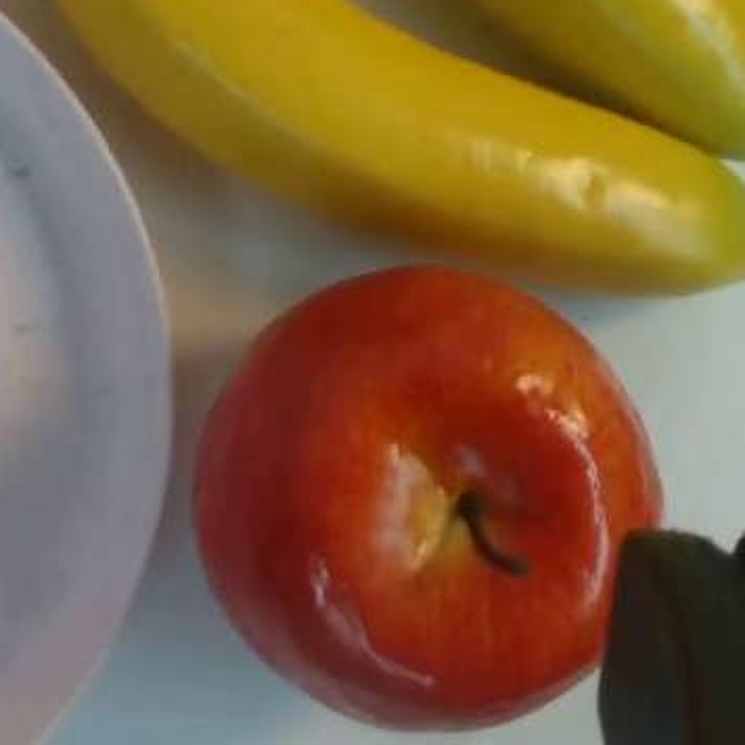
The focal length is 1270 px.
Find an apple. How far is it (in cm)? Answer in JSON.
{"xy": [425, 469], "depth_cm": 19.9}
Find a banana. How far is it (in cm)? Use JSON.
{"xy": [356, 122], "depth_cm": 22.9}
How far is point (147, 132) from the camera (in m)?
0.259
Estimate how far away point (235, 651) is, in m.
0.266
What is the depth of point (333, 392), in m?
0.203
